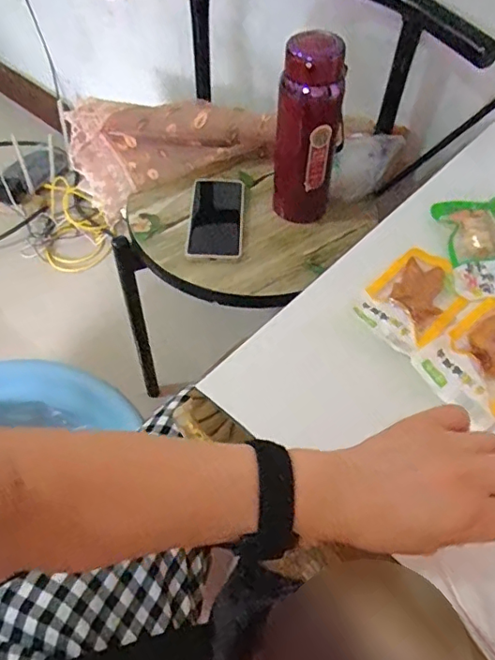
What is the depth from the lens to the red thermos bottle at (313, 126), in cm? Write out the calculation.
Edge pixels: (316, 30), (302, 223)
Real size across the view ≈ 24.6 cm
Size in pixels = sqrt((316 - 302)^2 + (223 - 30)^2) = 194 px
Focal length ≈ 530 px
Distance = focal length * real size / size in pixels = 530 * 24.6 / 194 = 67.2 cm
